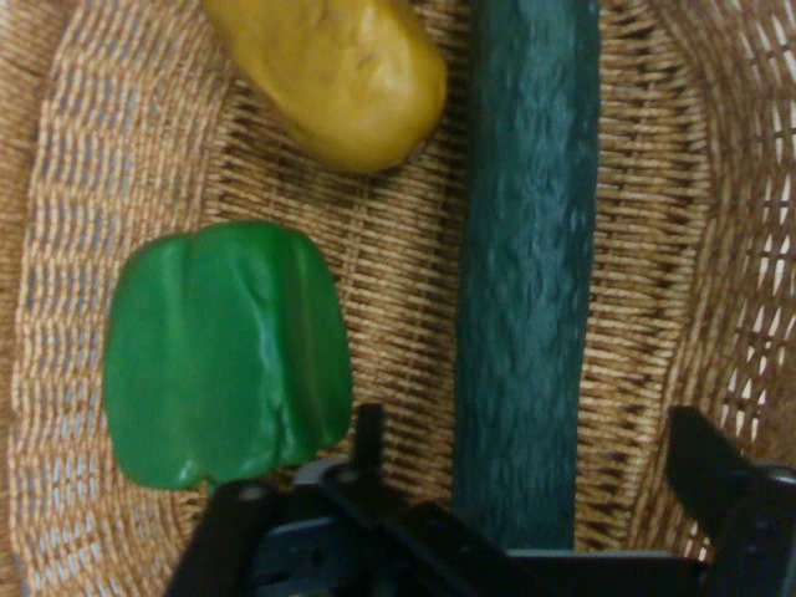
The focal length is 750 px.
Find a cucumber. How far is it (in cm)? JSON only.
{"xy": [535, 52], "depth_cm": 20.3}
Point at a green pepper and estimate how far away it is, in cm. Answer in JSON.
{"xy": [228, 370], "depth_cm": 21.5}
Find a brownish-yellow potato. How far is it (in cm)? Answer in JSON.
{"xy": [352, 74], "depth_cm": 20.8}
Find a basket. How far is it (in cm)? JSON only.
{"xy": [137, 137], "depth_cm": 27.5}
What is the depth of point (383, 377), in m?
0.266
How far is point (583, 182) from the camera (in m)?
0.207
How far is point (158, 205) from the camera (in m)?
0.282
